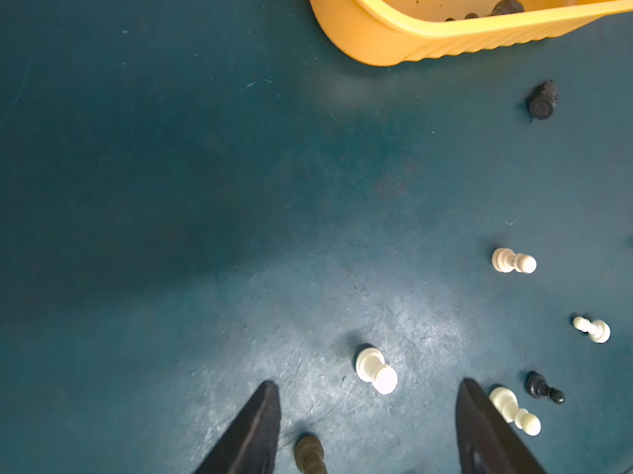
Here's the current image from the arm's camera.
> Is the gripper lined up with the white pawn to within 3 cm? Return a boolean.
false
> Give me the depth of the white pawn.
17.8 cm
